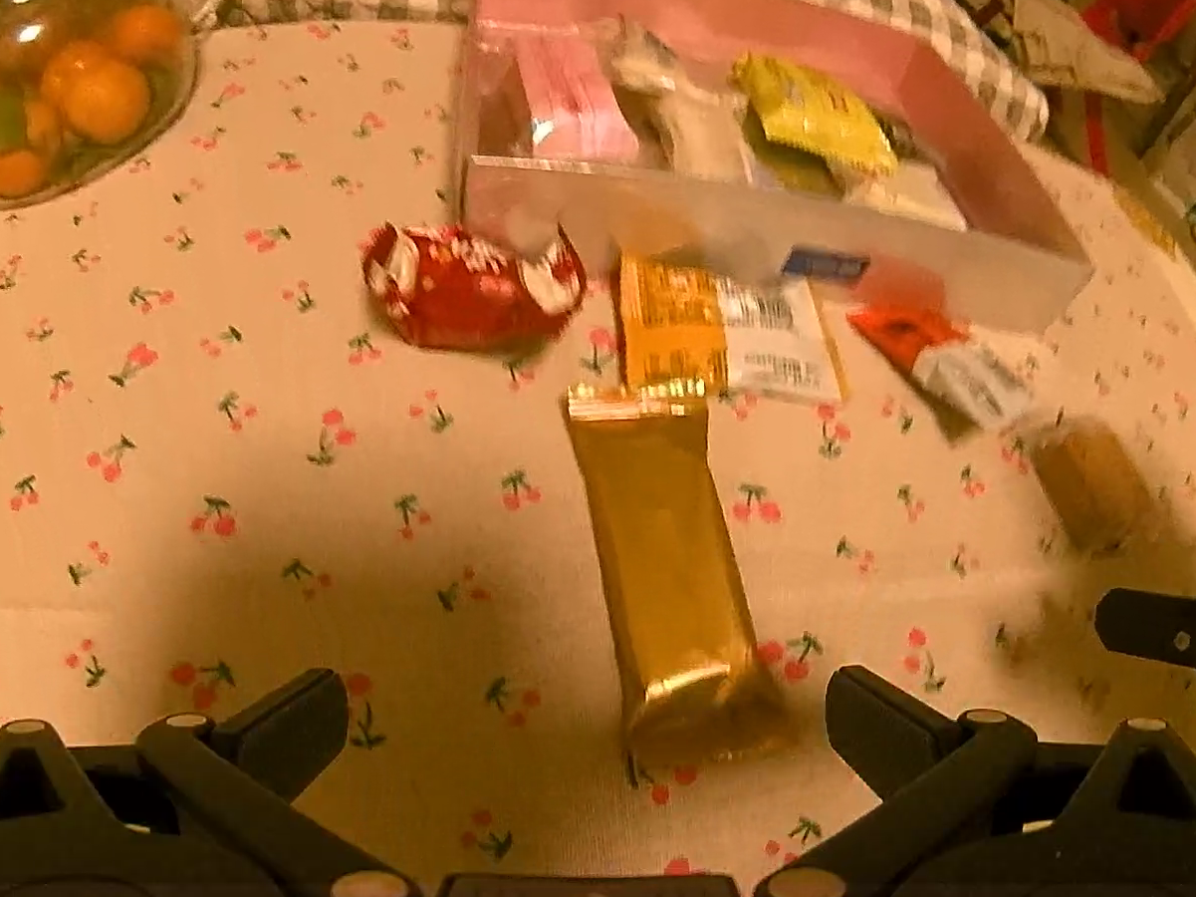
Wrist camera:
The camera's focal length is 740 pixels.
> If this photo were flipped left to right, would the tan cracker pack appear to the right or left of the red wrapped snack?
left
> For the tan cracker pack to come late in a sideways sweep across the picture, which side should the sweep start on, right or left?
left
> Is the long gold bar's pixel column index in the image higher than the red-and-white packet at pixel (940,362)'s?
no
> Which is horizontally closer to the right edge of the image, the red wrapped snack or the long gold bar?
the long gold bar
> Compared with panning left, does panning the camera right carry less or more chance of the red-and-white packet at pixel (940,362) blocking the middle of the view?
more
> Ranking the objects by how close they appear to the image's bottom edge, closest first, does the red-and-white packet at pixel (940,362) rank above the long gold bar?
no
